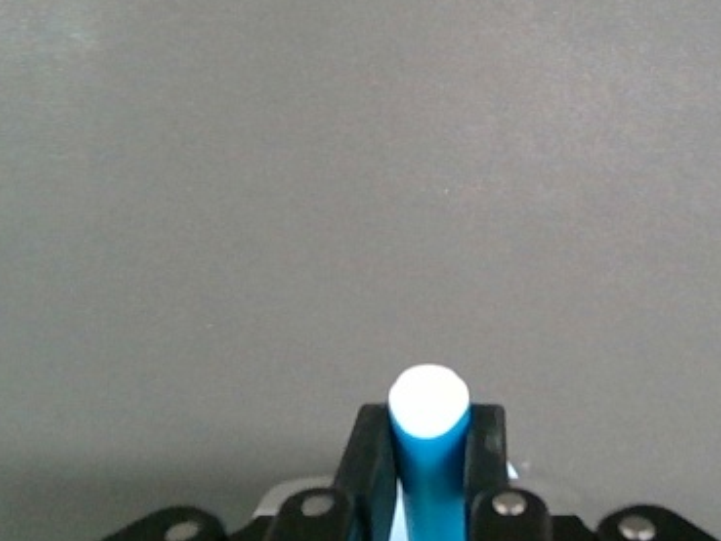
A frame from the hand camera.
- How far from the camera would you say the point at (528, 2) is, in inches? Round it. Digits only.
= 12
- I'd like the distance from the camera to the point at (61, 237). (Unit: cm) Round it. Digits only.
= 32
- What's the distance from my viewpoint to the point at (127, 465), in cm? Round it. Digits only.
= 32
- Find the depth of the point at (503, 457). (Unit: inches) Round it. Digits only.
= 6
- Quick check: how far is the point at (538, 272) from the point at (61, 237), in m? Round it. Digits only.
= 0.19
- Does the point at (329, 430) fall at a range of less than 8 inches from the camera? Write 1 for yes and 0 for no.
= 0
